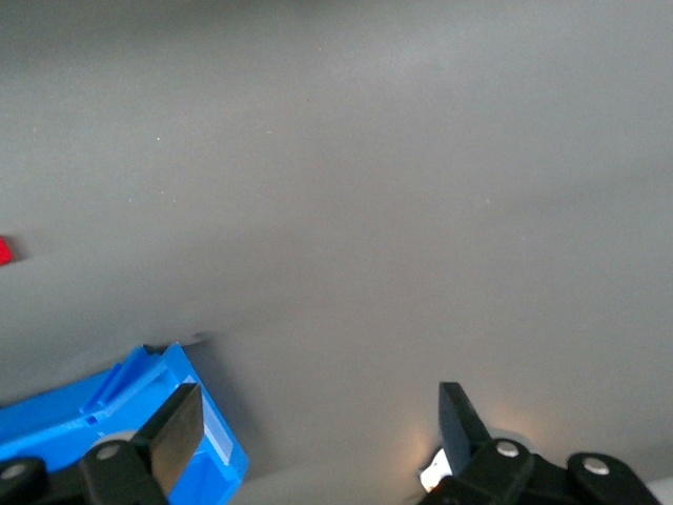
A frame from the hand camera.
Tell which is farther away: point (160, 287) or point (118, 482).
That would be point (160, 287).
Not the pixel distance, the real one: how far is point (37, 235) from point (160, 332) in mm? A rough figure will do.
The distance is about 214mm.
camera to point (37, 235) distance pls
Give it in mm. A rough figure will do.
It's 550mm away.
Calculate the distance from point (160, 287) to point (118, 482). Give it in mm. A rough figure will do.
About 548mm, straight-line.
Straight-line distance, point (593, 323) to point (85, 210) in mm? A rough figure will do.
Straight line: 811mm.
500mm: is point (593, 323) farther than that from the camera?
yes
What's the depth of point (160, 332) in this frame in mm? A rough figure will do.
621mm.
